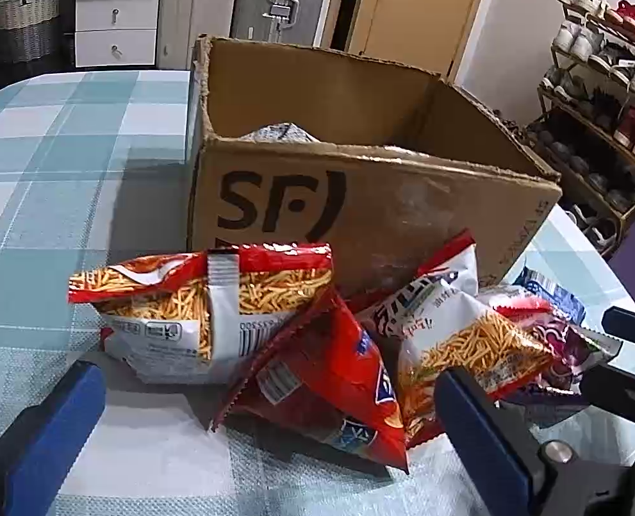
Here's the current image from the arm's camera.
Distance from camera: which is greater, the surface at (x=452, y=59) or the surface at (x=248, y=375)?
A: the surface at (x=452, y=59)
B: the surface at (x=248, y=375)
A
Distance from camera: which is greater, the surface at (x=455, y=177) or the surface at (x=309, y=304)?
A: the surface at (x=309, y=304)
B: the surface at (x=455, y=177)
B
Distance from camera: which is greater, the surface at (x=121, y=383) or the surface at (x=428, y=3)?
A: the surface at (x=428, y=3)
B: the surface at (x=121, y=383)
A
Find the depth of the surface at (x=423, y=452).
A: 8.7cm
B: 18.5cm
B
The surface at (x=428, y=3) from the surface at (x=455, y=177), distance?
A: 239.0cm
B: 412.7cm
A
